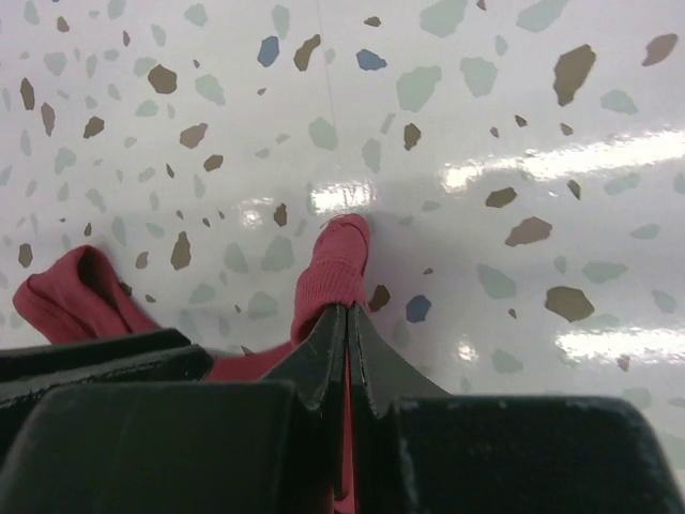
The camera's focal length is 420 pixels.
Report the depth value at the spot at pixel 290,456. About 4.1 cm from the camera.
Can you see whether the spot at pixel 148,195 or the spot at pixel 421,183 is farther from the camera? Probably the spot at pixel 148,195.
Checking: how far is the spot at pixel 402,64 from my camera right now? Looks like 20.2 cm.
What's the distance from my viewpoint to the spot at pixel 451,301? The camera is 21.3 cm from the spot at pixel 451,301.
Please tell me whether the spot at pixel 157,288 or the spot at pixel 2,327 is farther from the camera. The spot at pixel 2,327 is deeper.
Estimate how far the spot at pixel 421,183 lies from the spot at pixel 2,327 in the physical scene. Around 34.0 cm, point to point.
